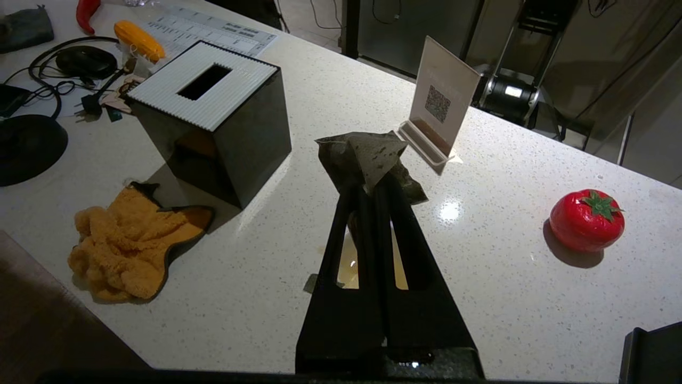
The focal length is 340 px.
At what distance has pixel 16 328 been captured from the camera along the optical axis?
115.7 centimetres

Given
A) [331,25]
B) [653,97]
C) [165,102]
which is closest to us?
[165,102]

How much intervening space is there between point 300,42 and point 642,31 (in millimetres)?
1435

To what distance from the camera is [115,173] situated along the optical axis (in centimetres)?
53.1

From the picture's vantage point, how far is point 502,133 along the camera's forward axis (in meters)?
0.567

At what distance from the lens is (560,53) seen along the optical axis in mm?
1508

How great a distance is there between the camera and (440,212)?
481 millimetres

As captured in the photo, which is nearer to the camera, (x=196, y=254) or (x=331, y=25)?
(x=196, y=254)

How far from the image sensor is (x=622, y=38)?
1.367 meters

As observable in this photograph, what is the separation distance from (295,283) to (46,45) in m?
0.834

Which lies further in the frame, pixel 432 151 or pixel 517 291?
pixel 432 151

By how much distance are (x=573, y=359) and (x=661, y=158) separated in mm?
727

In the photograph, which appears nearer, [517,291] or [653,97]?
[517,291]

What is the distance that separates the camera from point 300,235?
462 mm

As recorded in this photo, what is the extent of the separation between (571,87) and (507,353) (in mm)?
1662

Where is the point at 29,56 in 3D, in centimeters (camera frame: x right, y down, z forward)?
(-67.3, -29.6, 74.0)

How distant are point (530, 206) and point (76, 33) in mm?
1025

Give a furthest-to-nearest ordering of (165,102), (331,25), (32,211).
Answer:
(331,25) → (32,211) → (165,102)

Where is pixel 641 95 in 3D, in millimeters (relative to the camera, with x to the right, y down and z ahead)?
(1045, -336, 1167)

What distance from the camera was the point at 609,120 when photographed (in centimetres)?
140.2

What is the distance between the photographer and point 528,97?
1.162 m

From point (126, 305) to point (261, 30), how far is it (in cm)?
59.7

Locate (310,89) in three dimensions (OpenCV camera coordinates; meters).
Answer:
(-0.054, -0.192, 0.634)
